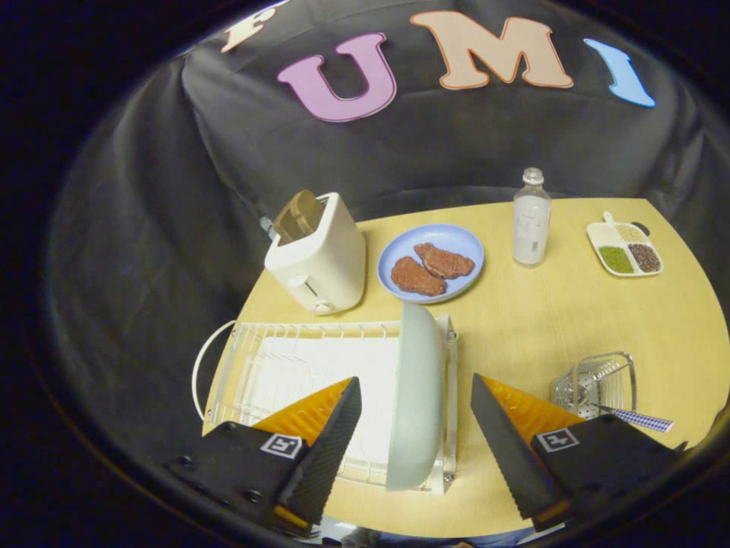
### Looking at this photo, what's the depth of the spot at <552, 184>? (Unit: inches) Answer in JSON.
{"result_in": 20.2}

### Looking at this photo, what's the depth of the spot at <341, 252>? (Unit: inches) Answer in JSON.
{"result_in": 16.5}

### Looking at this photo, what's the depth of the spot at <309, 393>? (Unit: inches) Answer in JSON.
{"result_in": 14.6}

### Looking at this photo, what's the depth of the spot at <407, 240>? (Unit: inches) Answer in JSON.
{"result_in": 20.9}

### Looking at this photo, what's the depth of the spot at <598, 137>? (Unit: inches) Answer in JSON.
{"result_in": 12.5}

### Looking at this photo, what's the depth of the spot at <492, 230>? (Unit: inches) Answer in JSON.
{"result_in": 19.1}

### Where along the depth axis is the spot at <559, 191>, counting from the camera? (Unit: inches) Answer in JSON.
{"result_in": 20.4}

